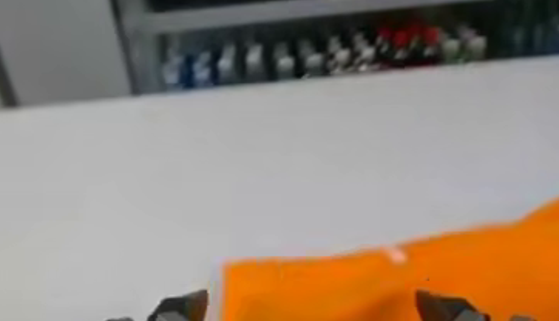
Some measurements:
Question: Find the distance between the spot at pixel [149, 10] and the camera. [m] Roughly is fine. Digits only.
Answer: 1.23

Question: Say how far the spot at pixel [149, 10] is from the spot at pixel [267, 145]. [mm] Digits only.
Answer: 892

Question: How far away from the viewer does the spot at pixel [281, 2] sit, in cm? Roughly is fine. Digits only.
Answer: 120

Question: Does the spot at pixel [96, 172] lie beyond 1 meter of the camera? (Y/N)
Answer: N

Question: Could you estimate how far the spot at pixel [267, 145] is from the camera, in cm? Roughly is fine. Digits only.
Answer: 46

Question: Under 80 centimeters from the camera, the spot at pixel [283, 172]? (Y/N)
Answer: Y

